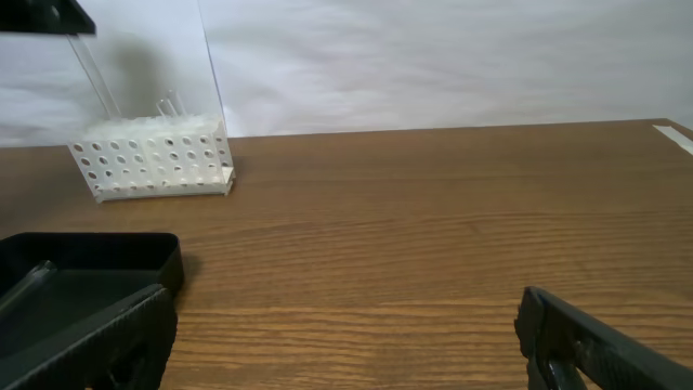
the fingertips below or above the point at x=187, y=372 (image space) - above
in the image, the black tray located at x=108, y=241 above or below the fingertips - above
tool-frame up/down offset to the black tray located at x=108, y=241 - 4.9 inches down
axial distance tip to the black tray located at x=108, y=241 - 8.1 inches
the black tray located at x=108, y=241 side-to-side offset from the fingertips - 9.2 inches left
